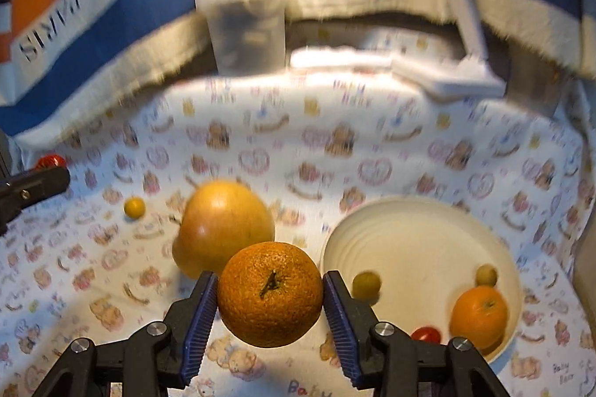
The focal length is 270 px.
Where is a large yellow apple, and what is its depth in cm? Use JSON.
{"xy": [225, 218], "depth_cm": 18.4}
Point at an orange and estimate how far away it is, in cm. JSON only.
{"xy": [271, 290], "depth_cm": 10.3}
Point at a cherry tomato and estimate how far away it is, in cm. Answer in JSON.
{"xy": [430, 334], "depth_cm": 15.1}
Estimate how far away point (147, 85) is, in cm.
27.7
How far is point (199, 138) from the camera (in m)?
0.30
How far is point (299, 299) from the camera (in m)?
0.10
